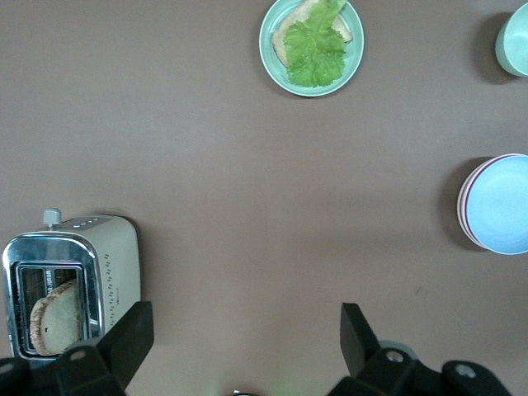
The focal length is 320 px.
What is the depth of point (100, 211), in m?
0.664
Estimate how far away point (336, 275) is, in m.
0.684
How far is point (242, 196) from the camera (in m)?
0.662
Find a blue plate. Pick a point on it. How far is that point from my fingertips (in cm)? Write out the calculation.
Where the fingertips would meet: pixel (246, 322), depth ≈ 16.4 cm
Blue plate: pixel (501, 205), depth ≈ 64.8 cm
Ahead = object depth - fingertip depth = 64.8 - 16.4 = 48.4 cm
Right of the fingertips ≈ 49.1 cm
Down from the fingertips ≈ -5.5 cm
Total distance = √(ahead² + right² + down²) = √(48.4² + 49.1² + (-5.5)²) = 69.2 cm
